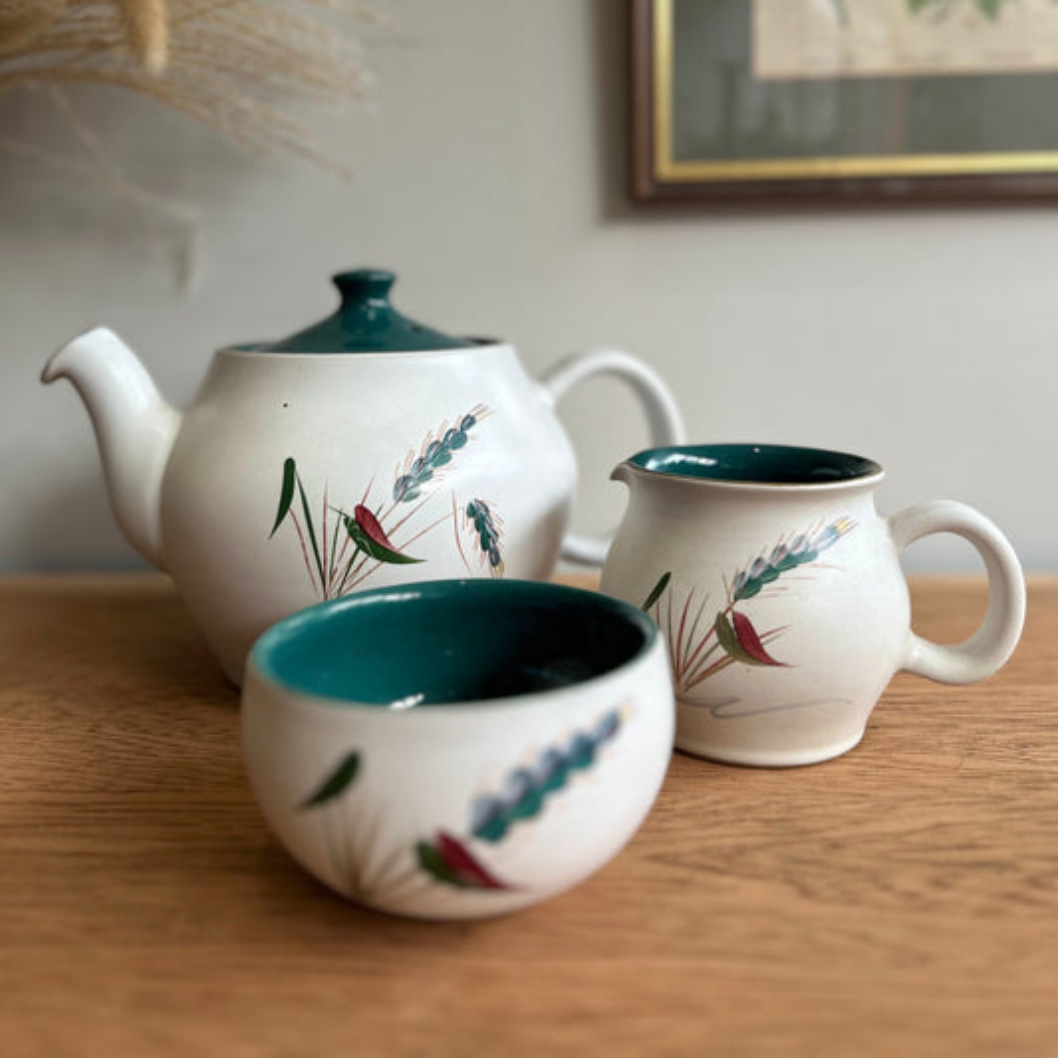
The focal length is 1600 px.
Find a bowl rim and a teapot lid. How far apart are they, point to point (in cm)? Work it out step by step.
Bowl rim: at (461, 705), depth ≈ 44.7 cm
Teapot lid: at (364, 322), depth ≈ 59.0 cm
Difference across the image ≈ 13.3 cm
Depth difference = 59.0 − 44.7 = 14.3 cm
Distance = √(difference across the image² + depth difference²) = √(13.3² + 14.3²) = 19.5 cm
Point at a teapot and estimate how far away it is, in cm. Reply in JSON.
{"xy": [340, 459], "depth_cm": 55.1}
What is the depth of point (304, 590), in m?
0.557
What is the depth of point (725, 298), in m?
0.747
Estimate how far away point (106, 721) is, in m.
0.578
